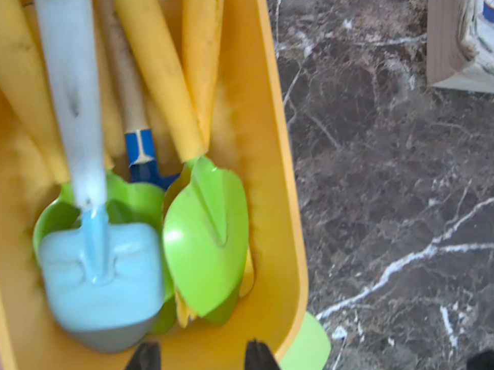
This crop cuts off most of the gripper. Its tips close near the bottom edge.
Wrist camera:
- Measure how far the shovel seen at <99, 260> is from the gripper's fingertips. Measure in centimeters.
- 11.5 cm
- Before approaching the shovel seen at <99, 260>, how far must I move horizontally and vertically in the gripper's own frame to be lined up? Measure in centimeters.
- left by 5.8 cm / down by 4.4 cm
